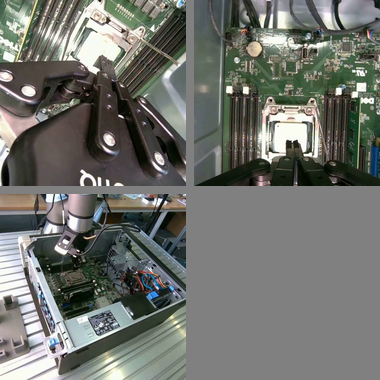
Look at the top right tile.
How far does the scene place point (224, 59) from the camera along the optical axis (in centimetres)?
20.6

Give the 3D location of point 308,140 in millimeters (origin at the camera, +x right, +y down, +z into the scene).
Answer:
(29, 64, 206)

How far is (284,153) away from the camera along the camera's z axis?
20.0 cm

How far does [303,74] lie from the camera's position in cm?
20.9

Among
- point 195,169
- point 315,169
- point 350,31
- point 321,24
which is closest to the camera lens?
point 315,169

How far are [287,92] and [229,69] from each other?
8.4 cm

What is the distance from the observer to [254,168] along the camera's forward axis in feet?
0.331

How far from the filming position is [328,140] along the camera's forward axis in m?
0.207

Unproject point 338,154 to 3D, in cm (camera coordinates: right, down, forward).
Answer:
(7.0, 8.4, 20.7)

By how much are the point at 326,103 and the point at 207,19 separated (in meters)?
0.171

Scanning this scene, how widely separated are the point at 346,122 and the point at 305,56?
0.103 m

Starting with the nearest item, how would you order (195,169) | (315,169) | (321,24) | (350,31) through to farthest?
1. (315,169)
2. (195,169)
3. (321,24)
4. (350,31)

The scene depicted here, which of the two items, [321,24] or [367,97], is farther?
[367,97]

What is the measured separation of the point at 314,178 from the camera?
8.5cm

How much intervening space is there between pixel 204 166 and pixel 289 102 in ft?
0.410

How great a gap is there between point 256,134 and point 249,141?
0.046 ft

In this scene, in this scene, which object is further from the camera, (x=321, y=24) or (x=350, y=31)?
(x=350, y=31)

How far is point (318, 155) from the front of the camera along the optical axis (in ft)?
0.684

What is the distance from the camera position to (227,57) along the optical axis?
206mm

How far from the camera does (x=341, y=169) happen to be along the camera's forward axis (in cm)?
10.3

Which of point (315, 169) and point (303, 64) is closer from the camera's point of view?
point (315, 169)

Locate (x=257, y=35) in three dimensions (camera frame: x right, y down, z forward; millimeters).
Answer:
(-40, -78, 208)

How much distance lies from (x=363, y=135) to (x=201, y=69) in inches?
8.55
